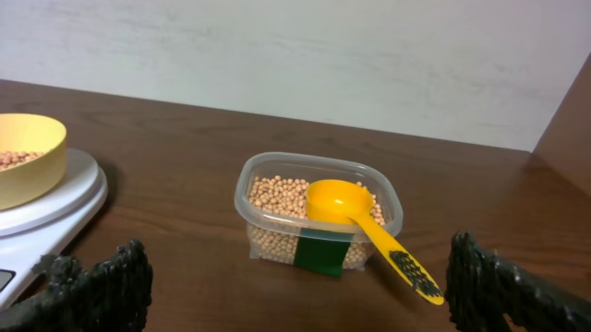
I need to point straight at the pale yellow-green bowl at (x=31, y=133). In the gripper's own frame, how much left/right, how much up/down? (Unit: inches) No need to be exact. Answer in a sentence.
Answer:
Move the gripper 11 inches to the left and 1 inch down.
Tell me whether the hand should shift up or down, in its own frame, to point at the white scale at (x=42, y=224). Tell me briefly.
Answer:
It's down.
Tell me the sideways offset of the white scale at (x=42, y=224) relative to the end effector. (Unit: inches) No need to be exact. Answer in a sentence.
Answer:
In the left-right direction, the white scale at (x=42, y=224) is displaced from the claw by 9 inches to the left.
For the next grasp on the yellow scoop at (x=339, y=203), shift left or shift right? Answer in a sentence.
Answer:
The side of the gripper that the yellow scoop at (x=339, y=203) is on is the right.
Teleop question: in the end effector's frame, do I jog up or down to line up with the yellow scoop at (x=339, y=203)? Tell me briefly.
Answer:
Shift down.
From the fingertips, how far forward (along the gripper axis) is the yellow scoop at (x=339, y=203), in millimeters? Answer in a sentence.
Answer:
Along the tool axis, the yellow scoop at (x=339, y=203) sits beyond the tool tip by 174 millimeters.
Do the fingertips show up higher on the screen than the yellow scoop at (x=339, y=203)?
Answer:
No.
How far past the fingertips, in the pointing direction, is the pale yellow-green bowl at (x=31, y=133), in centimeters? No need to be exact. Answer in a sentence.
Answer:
The gripper's remaining advance to be level with the pale yellow-green bowl at (x=31, y=133) is 22 centimeters.
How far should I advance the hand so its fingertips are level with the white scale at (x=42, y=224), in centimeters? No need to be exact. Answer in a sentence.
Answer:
Projected onto the approach axis, the distance from the fingertips to the white scale at (x=42, y=224) comes to 15 centimeters.
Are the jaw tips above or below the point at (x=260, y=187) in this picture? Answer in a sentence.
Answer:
The jaw tips appear below the point at (x=260, y=187) in the picture.
